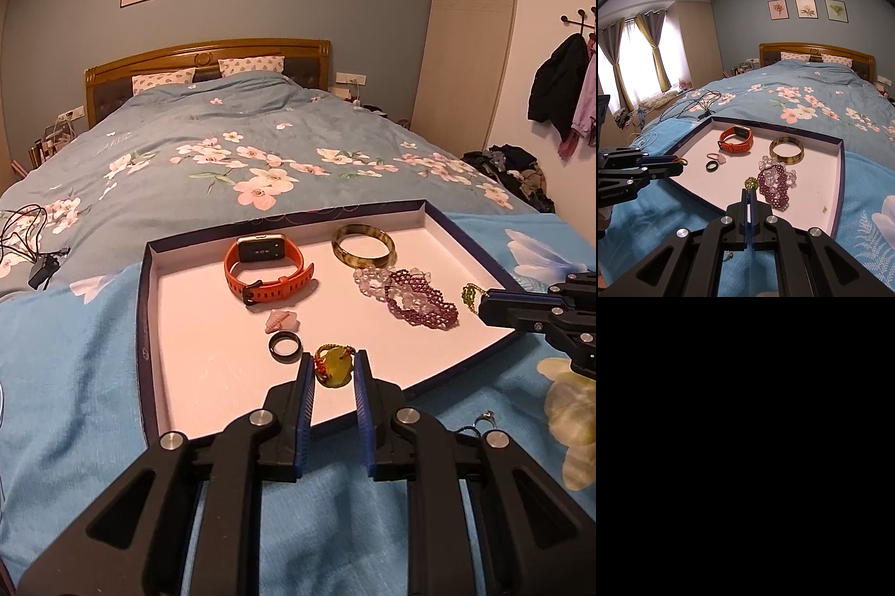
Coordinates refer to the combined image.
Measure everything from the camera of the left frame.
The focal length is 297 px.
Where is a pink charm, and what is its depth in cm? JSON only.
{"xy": [280, 320], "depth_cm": 20.7}
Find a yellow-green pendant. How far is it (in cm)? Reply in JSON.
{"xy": [336, 367], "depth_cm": 12.2}
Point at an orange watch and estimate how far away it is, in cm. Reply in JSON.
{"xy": [264, 270], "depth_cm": 25.1}
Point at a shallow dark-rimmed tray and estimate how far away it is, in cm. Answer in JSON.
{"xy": [147, 312], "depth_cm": 17.9}
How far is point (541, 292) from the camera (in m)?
0.273
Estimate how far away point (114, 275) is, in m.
0.223
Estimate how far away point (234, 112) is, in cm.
109.1
